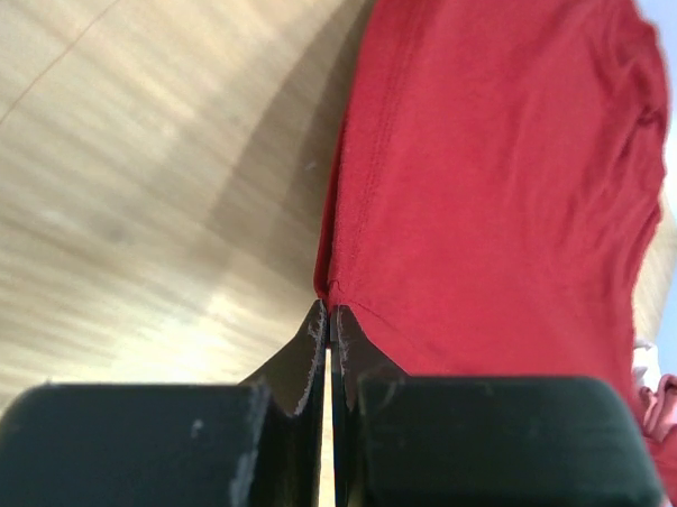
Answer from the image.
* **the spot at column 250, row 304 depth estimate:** 21.2 cm
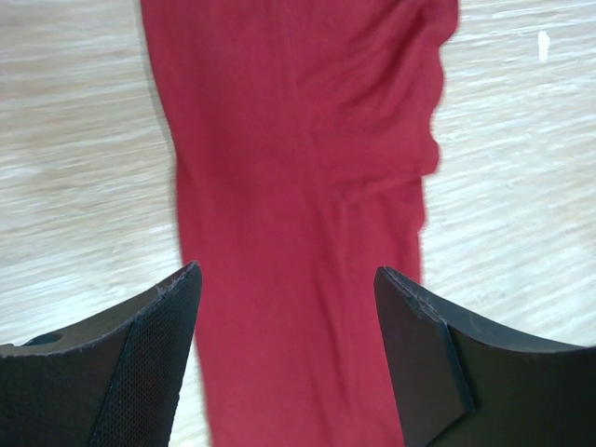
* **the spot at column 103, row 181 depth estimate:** 27.1 cm
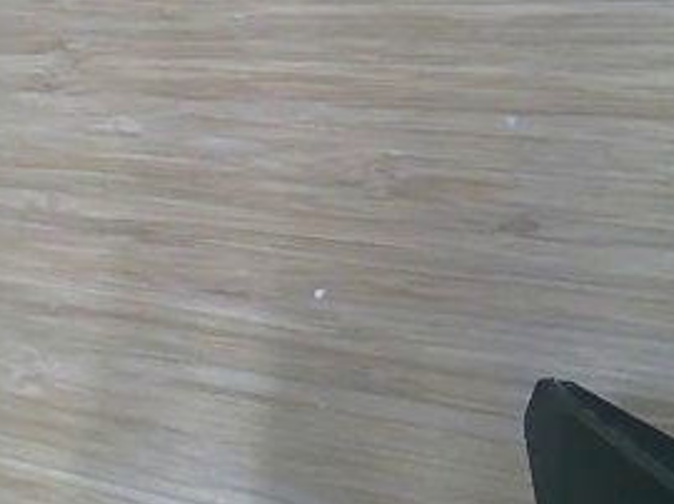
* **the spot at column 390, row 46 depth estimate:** 24.2 cm
